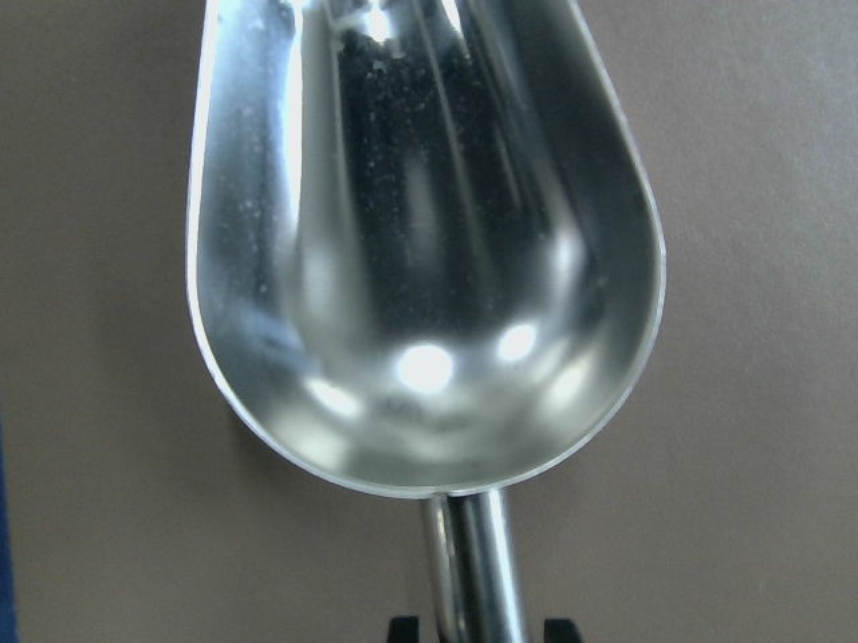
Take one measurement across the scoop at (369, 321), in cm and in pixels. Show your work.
Physical span: about 11.3 cm
Edge pixels: (193, 321), (657, 321)
Apparent span = 657 - 193 = 464 px
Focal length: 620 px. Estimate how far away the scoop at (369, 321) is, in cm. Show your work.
Depth = focal length * physical span / apparent span = 620 * 11.3 / 464 = 15.1 cm
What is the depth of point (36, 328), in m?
0.166
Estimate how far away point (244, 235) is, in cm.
14.9
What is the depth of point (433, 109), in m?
0.158
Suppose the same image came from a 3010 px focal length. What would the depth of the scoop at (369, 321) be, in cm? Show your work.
Depth = focal length * physical span / apparent span = 3010 * 11.3 / 464 = 73.3 cm
